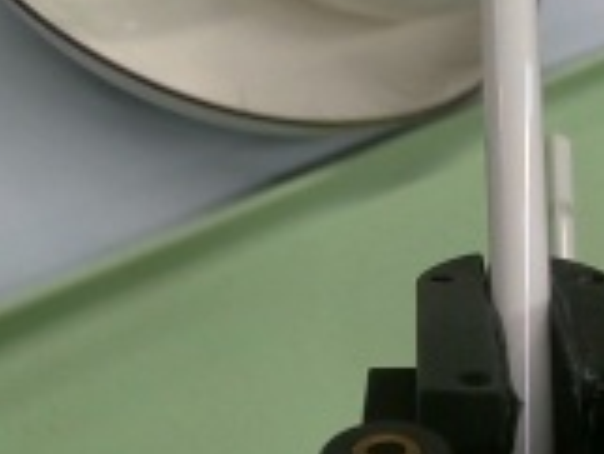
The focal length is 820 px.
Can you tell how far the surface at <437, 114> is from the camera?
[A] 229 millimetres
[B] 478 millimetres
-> [A] 229 millimetres
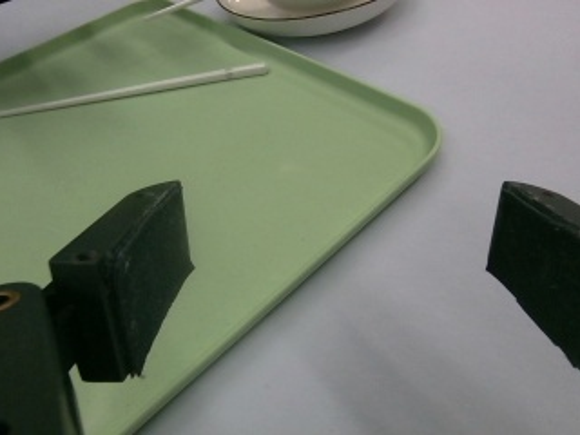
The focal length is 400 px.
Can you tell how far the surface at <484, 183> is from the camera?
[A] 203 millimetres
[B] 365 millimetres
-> [A] 203 millimetres
